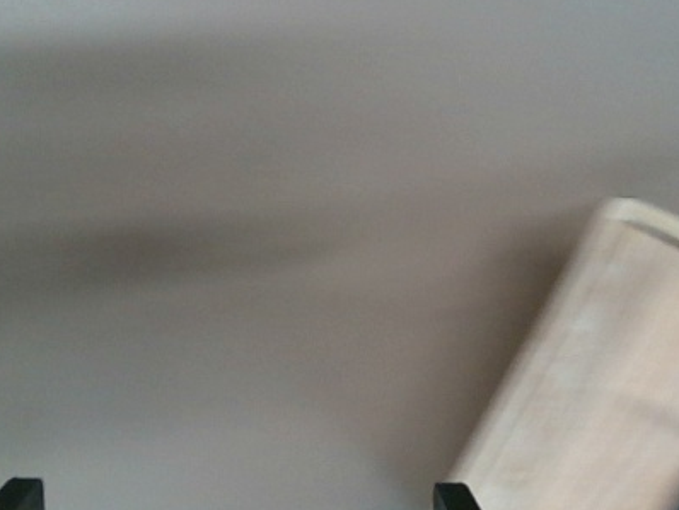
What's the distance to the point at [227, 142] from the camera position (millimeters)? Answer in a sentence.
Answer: The point at [227, 142] lies at roughly 400 mm from the camera.
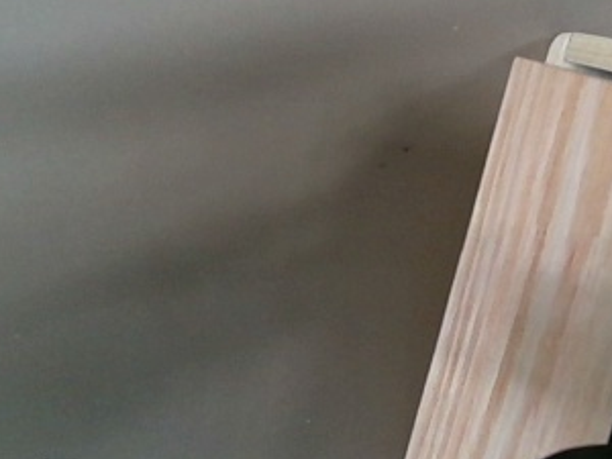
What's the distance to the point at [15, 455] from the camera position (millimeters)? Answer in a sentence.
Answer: The point at [15, 455] lies at roughly 371 mm from the camera.
